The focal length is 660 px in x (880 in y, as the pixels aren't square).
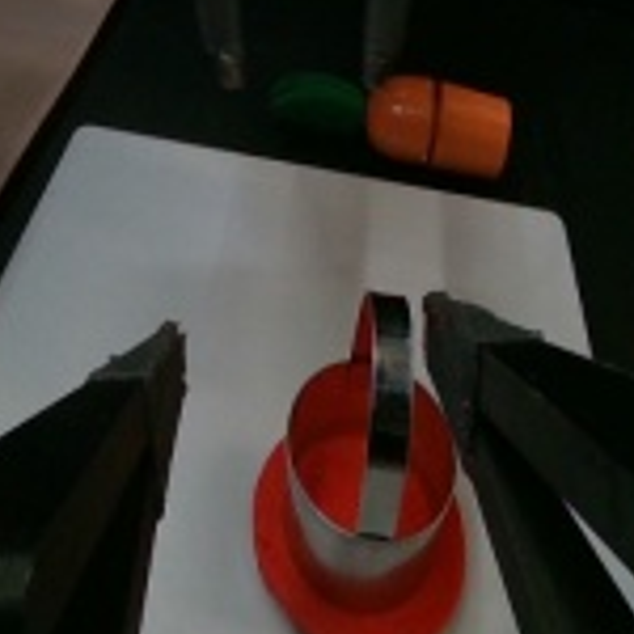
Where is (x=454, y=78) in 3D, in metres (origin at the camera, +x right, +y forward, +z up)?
(0.091, 0.430, 0.118)

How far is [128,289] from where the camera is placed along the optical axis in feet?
0.976

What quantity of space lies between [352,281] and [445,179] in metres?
0.090

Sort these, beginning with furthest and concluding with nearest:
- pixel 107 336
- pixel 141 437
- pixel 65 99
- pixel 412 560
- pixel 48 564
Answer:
pixel 65 99
pixel 107 336
pixel 412 560
pixel 141 437
pixel 48 564

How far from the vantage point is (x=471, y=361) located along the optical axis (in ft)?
0.402

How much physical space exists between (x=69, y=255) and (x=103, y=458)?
23.1 cm

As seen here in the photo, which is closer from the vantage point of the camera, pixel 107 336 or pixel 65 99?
pixel 107 336

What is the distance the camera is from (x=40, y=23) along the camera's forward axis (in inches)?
16.31

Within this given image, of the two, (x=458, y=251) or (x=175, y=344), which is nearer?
(x=175, y=344)

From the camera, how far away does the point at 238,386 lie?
0.277m

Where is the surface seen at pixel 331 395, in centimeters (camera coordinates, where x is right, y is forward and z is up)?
(0.5, 22.8, -2.0)

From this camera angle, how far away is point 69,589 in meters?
0.082

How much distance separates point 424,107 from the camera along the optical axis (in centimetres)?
35.3

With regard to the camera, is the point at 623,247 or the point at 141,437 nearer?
the point at 141,437

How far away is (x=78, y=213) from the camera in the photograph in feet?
1.055

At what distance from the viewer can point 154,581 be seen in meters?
0.232

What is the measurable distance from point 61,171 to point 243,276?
111mm

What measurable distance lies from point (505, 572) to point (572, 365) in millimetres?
31

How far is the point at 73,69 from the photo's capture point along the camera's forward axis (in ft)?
1.258

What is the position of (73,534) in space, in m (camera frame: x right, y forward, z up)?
(-0.030, 0.083, -0.020)

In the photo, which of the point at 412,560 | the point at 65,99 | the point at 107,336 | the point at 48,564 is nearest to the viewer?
the point at 48,564

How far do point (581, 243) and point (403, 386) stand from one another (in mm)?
205

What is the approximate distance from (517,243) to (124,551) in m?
0.273
